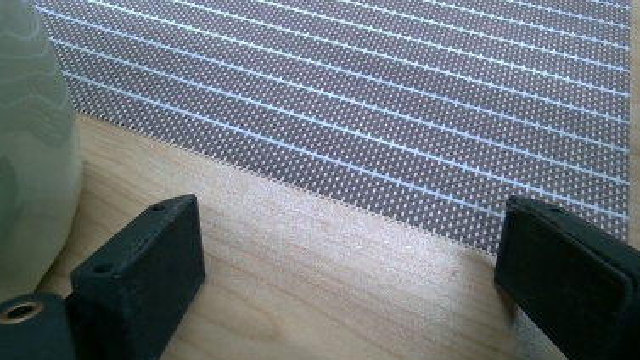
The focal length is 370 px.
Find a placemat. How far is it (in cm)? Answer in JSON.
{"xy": [423, 107], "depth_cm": 12.7}
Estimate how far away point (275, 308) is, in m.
0.097
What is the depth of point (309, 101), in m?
0.128
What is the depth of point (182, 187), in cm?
11.3
